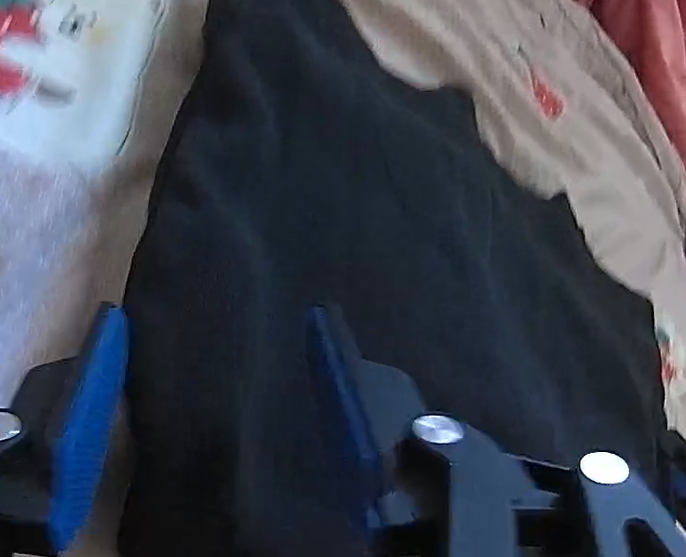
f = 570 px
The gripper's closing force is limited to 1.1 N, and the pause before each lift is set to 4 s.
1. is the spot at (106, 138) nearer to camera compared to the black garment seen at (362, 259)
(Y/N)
Y.
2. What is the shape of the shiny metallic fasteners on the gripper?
Round, appearing oval
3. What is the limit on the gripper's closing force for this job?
The gripper's closing force is limited to 1.1 N.
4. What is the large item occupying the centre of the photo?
A piece of black cloth, apparently a garment
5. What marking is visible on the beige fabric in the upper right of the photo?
The beige fabric bears a small red printed motif.
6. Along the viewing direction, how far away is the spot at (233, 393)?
136 mm.
